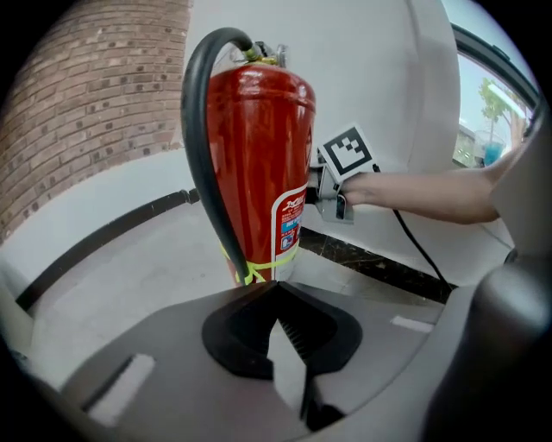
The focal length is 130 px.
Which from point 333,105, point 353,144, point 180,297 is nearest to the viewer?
point 353,144

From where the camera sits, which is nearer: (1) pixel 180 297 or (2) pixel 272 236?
(2) pixel 272 236

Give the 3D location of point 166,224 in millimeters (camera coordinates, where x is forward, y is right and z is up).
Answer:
(554, -547, -26)

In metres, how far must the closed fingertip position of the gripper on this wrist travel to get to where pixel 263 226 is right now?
0.056

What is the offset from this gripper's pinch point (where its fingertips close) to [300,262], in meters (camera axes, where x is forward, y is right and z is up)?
(0.305, 0.079, -0.089)

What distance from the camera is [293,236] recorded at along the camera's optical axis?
164mm

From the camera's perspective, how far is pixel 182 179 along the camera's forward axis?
0.698 metres

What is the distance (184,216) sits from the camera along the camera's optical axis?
2.044ft

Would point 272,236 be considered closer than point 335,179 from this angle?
Yes

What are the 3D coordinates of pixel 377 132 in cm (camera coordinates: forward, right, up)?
(21.3, 23.1, 19.6)

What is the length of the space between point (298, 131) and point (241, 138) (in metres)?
0.048

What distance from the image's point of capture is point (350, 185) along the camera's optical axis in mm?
187

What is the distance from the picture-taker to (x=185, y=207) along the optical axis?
70.3cm

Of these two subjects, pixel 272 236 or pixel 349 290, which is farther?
pixel 349 290

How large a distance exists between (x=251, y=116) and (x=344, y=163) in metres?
0.136

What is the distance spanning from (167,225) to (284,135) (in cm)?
71.7

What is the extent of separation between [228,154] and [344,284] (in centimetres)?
42.9

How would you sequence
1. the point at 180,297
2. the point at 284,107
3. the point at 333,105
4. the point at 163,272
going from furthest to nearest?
the point at 163,272 > the point at 180,297 > the point at 333,105 > the point at 284,107

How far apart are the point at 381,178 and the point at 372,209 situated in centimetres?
15.5

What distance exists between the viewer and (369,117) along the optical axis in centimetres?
20.7

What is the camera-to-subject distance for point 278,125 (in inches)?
3.37

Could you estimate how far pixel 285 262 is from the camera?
0.181 m

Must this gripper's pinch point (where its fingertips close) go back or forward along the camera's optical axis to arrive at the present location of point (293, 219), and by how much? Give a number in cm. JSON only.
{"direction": "forward", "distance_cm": 3.6}

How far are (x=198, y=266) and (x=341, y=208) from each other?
1.439 feet

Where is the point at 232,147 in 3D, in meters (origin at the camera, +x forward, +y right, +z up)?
(0.093, -0.033, 0.058)

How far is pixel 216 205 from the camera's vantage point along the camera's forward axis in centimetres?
8.6

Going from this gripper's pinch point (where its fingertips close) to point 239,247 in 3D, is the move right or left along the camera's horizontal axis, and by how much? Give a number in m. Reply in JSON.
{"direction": "left", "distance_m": 0.041}
